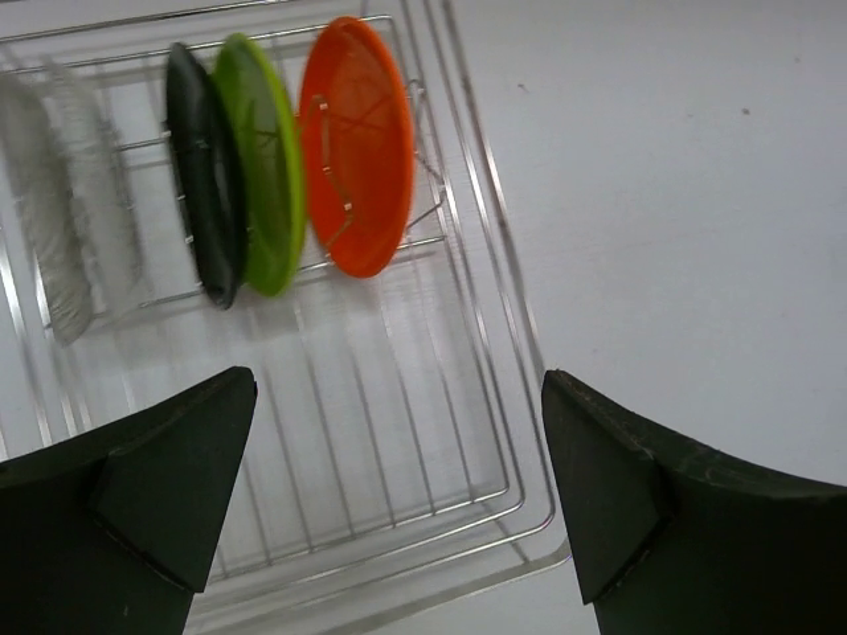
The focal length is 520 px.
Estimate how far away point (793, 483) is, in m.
0.068
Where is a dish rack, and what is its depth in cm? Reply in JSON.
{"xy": [395, 492], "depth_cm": 39.4}
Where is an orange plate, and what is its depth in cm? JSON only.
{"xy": [351, 76], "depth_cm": 30.2}
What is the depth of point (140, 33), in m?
0.379
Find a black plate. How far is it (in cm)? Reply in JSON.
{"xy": [204, 151], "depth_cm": 26.6}
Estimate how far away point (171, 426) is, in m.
0.101
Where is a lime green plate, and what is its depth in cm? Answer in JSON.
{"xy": [257, 105], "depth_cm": 27.7}
